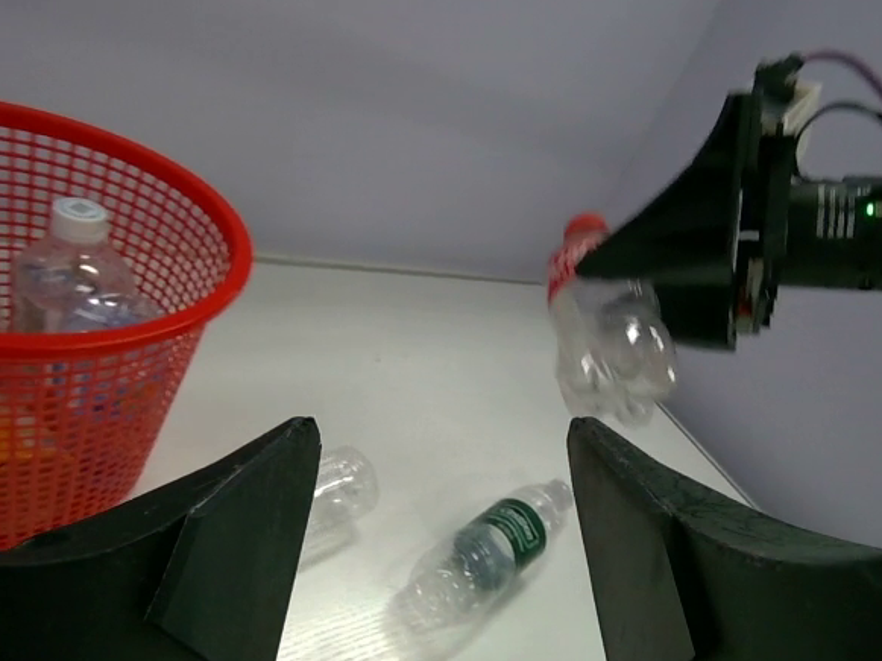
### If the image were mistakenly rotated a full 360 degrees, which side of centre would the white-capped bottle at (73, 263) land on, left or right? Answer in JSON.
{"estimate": "left"}

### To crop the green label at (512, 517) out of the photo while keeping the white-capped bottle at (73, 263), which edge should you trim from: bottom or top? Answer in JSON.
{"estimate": "bottom"}

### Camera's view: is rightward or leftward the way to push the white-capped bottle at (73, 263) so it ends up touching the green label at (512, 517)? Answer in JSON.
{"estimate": "rightward"}

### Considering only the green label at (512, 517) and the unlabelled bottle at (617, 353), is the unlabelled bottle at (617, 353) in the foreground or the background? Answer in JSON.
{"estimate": "the foreground"}

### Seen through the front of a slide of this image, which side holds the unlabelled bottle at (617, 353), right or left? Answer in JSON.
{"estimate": "right"}

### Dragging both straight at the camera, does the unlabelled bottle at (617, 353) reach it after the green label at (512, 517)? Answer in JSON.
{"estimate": "no"}

